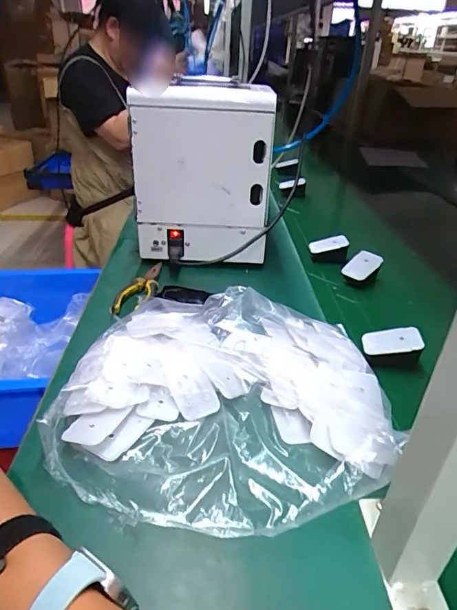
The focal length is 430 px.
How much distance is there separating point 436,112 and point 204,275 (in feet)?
5.22

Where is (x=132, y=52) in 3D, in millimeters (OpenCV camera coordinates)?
(-304, -799, 1366)

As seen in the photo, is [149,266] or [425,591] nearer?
[425,591]

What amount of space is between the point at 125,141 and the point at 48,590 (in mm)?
1253

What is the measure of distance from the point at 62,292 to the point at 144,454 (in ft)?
2.11

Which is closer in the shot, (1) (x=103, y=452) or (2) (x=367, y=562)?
(2) (x=367, y=562)

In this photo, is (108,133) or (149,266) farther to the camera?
(108,133)

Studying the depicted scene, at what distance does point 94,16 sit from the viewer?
1.37 m

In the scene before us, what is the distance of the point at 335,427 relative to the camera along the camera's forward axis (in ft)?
1.35

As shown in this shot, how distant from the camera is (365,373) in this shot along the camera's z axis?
0.47 meters

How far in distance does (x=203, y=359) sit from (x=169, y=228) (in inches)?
12.02

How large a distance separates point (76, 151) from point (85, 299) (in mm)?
851

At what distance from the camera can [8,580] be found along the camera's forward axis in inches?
9.87

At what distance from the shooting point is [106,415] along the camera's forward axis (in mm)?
417

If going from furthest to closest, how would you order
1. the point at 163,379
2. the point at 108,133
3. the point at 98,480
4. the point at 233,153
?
1. the point at 108,133
2. the point at 233,153
3. the point at 163,379
4. the point at 98,480

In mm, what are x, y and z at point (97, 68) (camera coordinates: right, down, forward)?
(-391, -704, 1285)

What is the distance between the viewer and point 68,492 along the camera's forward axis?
36.5cm

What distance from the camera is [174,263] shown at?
28.77 inches

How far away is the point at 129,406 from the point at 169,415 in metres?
0.04

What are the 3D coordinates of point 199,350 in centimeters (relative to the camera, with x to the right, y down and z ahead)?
(-3.3, 5.1, 48.4)

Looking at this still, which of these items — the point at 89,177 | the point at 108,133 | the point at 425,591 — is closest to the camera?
the point at 425,591

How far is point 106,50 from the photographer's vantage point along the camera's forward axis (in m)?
1.34

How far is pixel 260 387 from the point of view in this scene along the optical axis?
1.511 feet
